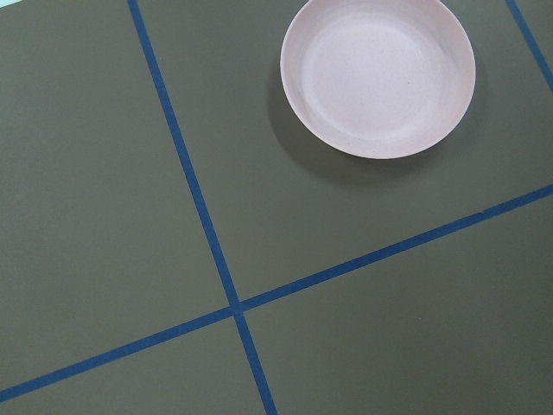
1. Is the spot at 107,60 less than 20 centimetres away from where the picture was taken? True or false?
False
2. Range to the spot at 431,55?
0.437 metres
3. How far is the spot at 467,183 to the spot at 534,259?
0.102 metres
